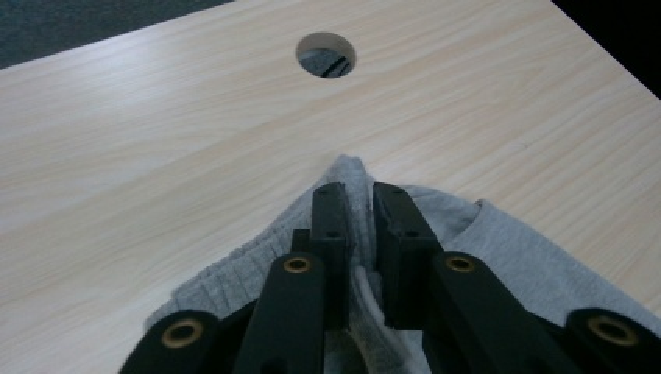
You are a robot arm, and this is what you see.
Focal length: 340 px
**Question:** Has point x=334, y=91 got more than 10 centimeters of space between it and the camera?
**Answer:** yep

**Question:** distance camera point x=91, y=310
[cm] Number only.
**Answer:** 18.2

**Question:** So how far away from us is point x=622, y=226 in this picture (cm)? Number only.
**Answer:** 25.7

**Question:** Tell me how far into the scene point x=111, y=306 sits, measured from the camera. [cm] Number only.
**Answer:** 18.5

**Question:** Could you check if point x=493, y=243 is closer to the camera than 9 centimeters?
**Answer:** nope

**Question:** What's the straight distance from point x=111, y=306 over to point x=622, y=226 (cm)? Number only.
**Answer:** 35.3

